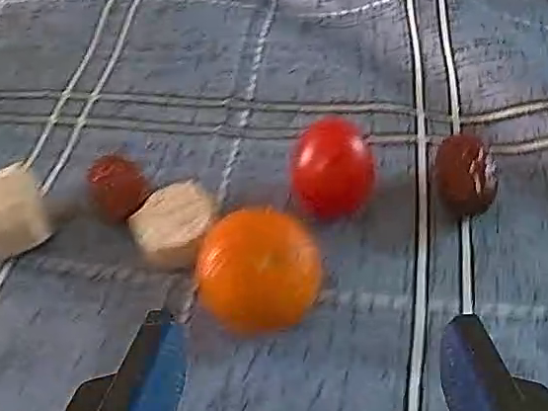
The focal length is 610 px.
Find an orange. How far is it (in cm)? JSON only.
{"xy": [260, 270], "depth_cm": 16.1}
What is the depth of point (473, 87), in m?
0.242
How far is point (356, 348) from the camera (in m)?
0.170
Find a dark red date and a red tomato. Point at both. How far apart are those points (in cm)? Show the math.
Dark red date: pixel (464, 174), depth: about 19.8 cm
Red tomato: pixel (333, 166), depth: about 18.9 cm
Gap in the image plane: about 4.4 cm
Depth gap = 19.8 - 18.9 = 0.9 cm
Distance = sqrt(gap in the image plane^2 + depth gap^2) = sqrt(4.4^2 + 0.9^2) = 4.5 cm
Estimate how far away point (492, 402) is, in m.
0.088
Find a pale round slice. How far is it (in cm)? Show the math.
Position in the image: (173, 223)
Edge pixels: (149, 263), (193, 180)
Span in the image = sqrt((193 - 149)^2 + (263 - 180)^2) = 94 px
True span: about 3.1 cm
Distance = focal length * true span / span in the image = 610 * 3.1 / 94 = 20.1 cm
